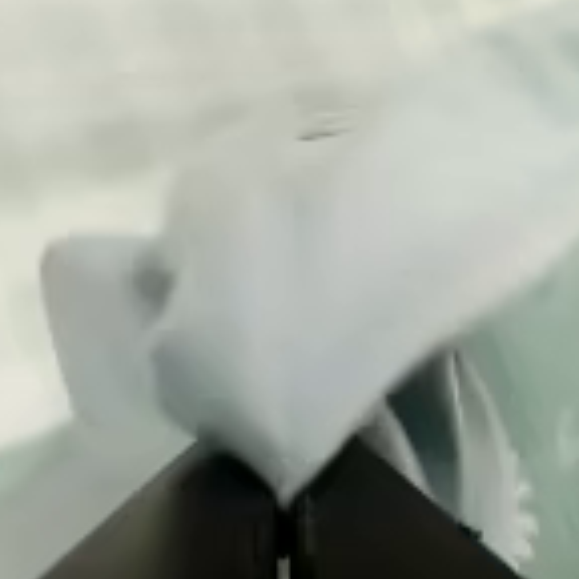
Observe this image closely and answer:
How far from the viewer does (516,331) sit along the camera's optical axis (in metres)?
0.688

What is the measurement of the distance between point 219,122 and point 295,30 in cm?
10.0

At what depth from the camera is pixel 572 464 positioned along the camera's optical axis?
676 mm

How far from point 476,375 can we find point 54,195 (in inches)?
12.02

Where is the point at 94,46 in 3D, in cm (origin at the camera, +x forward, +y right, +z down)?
(57.8, -11.7, -14.6)

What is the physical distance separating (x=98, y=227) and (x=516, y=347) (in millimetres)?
310

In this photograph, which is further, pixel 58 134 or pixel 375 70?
pixel 375 70

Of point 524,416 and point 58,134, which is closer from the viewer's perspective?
point 58,134

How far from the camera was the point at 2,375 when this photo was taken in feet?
1.649

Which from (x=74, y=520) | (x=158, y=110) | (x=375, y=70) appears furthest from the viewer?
(x=375, y=70)

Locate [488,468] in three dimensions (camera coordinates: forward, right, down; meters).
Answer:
(0.640, 0.132, 0.119)

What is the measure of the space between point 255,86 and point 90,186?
141 millimetres

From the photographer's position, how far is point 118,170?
1.857 ft

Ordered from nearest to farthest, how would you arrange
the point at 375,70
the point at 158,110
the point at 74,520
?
the point at 74,520
the point at 158,110
the point at 375,70

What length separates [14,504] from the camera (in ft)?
1.603

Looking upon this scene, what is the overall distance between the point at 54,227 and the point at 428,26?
344 mm

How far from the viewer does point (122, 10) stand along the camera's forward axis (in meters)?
0.593

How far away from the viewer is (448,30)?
73.7 cm

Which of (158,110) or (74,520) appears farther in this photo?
(158,110)

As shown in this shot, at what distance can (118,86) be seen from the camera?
1.901 feet

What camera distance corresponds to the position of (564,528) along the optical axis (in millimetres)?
655

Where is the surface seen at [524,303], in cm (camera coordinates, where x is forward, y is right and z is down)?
(70.0, 17.1, 1.0)

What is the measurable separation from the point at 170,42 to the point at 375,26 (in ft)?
0.558
